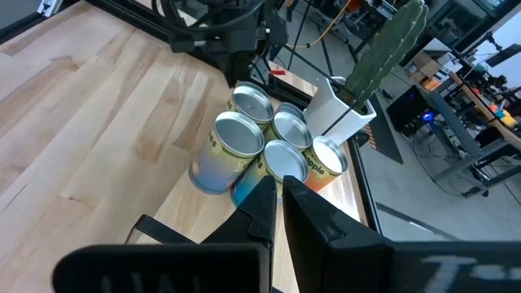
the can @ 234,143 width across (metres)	0.058
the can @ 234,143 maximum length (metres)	0.112
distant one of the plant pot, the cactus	plant pot
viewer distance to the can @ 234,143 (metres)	0.306
